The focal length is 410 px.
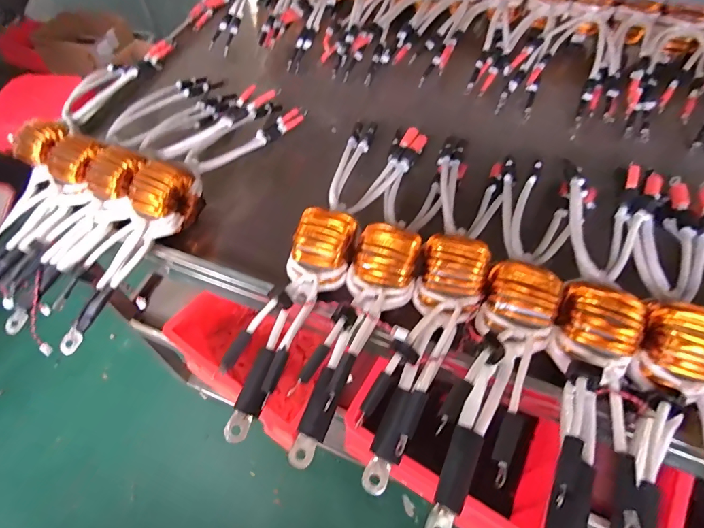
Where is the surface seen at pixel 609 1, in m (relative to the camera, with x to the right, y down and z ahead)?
(0.441, -0.458, 0.764)

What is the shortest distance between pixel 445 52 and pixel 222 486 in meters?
1.31

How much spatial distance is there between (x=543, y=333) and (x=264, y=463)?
1126mm

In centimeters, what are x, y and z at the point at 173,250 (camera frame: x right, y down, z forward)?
(-24.4, -1.9, 53.6)

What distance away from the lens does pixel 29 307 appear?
46.0cm

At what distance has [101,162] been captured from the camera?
49.7 centimetres

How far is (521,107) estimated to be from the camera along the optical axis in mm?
702

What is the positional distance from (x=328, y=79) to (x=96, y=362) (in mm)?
1220

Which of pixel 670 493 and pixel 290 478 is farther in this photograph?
pixel 290 478

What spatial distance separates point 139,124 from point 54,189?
6.23 inches

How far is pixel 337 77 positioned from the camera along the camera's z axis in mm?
737

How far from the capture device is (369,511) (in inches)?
46.60

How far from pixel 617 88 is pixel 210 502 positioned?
142.6 cm

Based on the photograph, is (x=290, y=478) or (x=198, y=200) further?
(x=290, y=478)

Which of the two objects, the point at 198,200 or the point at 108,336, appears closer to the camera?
the point at 198,200

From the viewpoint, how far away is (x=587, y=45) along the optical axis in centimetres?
83.0

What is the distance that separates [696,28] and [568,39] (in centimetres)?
18.6

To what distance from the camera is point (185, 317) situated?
0.72 m

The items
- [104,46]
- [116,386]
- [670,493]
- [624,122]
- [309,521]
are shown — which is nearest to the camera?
[670,493]

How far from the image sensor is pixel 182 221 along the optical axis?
19.40 inches

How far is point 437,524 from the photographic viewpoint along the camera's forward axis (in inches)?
13.48

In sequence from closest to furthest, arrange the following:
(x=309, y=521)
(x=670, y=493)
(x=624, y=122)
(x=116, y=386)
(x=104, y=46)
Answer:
(x=670, y=493) < (x=624, y=122) < (x=309, y=521) < (x=116, y=386) < (x=104, y=46)

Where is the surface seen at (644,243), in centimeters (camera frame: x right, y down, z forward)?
(31.8, -2.2, 48.7)
